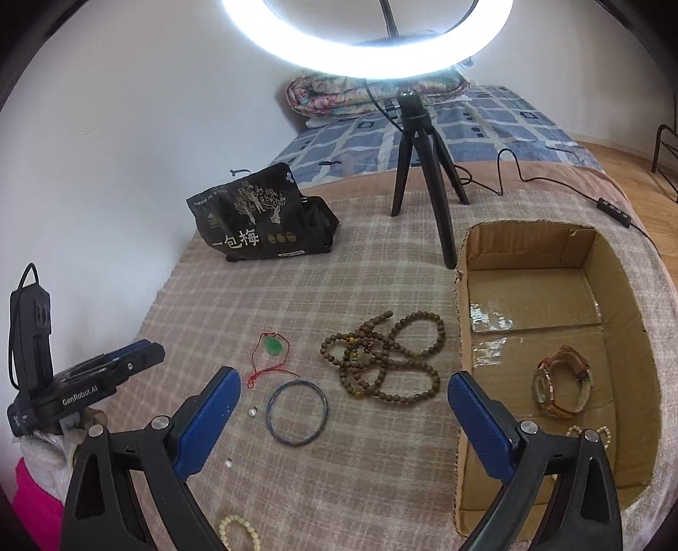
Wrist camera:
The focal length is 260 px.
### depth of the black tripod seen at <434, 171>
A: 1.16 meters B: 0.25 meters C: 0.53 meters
B

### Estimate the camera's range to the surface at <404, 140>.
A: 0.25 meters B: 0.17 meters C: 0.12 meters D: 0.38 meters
A

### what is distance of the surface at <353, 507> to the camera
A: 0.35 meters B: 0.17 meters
B

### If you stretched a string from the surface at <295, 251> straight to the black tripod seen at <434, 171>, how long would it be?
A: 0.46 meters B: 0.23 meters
B

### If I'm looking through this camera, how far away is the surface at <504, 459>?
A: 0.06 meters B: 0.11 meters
A

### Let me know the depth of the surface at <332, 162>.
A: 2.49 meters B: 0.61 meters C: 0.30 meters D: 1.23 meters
B

